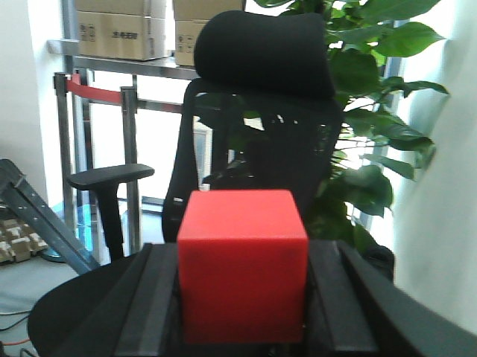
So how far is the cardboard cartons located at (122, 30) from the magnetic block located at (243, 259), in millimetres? It comes to 1438 millimetres.
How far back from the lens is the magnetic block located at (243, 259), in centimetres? About 8.8 centimetres from the camera.
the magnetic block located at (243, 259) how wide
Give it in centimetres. Somewhere near 3.2 centimetres.
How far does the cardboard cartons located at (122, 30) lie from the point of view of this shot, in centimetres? Roughly 135.9 centimetres.
